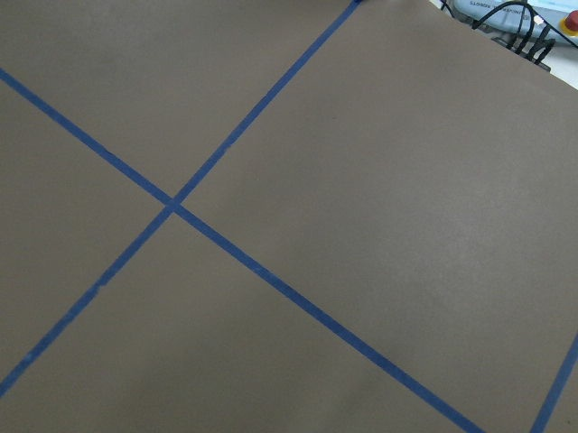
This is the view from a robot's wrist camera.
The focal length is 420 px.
Is pixel x=455, y=168 more remote from the camera than pixel x=53, y=399? True or false?
True.
Is pixel x=378, y=78 more remote from the camera than pixel x=244, y=361? True or false?
True.
how far pixel x=320, y=317 from pixel x=524, y=408
Reply in plain English.
The segment joining pixel x=320, y=317 and pixel x=524, y=408 has a length of 198 millimetres.
How much distance separates the camera from pixel x=389, y=238? Reply in plain English.
From the viewpoint of this photo, pixel x=389, y=238 is 420 millimetres away.
How far does the camera sit from pixel x=524, y=408? Reply in plain English.
The camera is separated from pixel x=524, y=408 by 371 millimetres.
Let me know the depth of pixel x=320, y=317. Reply in plain English.
Pixel x=320, y=317 is at a depth of 391 millimetres.
